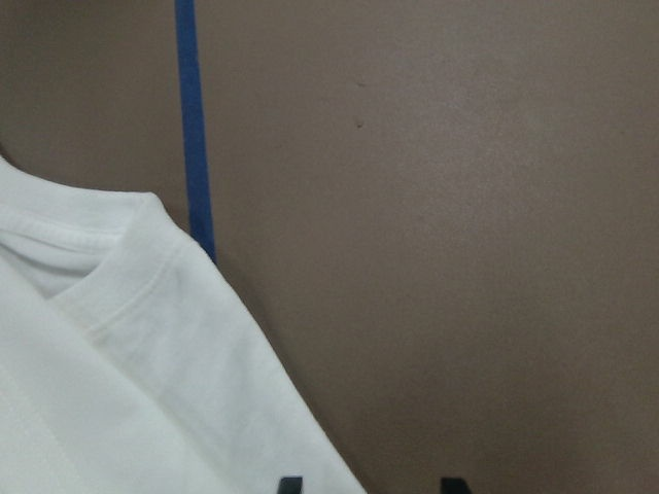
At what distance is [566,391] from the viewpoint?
0.167 m

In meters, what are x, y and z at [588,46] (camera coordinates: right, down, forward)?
(0.116, -0.089, 0.213)

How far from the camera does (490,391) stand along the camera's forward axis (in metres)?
0.170

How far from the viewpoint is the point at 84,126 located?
0.225 metres

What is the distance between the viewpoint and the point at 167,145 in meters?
0.217

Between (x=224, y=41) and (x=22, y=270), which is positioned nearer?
(x=22, y=270)

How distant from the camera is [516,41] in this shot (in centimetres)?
21.8

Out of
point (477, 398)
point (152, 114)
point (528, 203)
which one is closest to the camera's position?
point (477, 398)

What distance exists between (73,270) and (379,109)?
14.9cm

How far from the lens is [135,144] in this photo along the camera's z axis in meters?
0.219

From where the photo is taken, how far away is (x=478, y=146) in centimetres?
20.2

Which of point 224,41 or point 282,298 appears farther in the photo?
point 224,41

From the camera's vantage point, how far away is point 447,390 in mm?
171

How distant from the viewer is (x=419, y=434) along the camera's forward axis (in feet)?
0.549

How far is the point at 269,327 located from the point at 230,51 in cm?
13.6

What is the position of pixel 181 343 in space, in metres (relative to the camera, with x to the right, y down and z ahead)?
(-0.058, 0.038, 0.185)

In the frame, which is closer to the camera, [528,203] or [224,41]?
[528,203]

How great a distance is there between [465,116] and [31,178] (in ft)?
0.642

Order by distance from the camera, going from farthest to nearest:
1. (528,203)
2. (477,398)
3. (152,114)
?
(152,114)
(528,203)
(477,398)

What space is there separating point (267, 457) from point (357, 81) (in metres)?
0.162

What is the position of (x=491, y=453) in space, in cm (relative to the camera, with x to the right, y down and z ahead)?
(5.5, 7.1, 16.3)

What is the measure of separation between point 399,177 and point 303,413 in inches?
3.99

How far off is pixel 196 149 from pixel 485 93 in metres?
0.131
